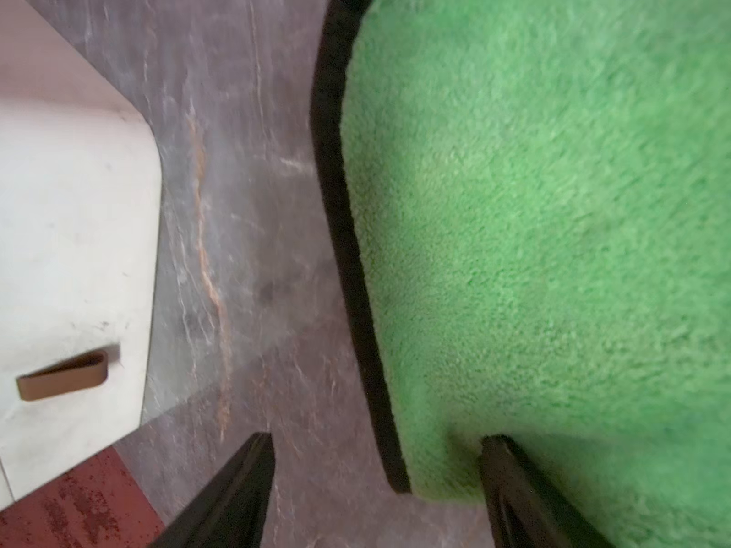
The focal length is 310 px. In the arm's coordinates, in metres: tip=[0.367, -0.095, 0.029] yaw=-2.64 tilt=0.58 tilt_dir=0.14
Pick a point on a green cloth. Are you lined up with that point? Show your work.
Green cloth: pixel (580, 146)
Where the gripper would land: (401, 413)
Gap right in the picture ≈ 0.042 m
Gap up in the picture ≈ 0.080 m
Picture right, in the arm's axes = (cos(yaw), sin(yaw)) = (cos(-2.64), sin(-2.64)) = (-0.877, -0.481)
Picture up, in the arm's axes = (-sin(yaw), cos(yaw)) = (0.481, -0.877)
Move = gap right * picture right + gap up * picture up = 0.042 * (-0.877, -0.481) + 0.080 * (0.481, -0.877) = (0.002, -0.090) m
New position = tip + move = (0.367, -0.095) + (0.002, -0.090) = (0.369, -0.185) m
Distance to move = sqrt(0.002^2 + (-0.090)^2) = 0.090 m
Lined up (within 0.02 m)? 0.090 >= 0.02, so no
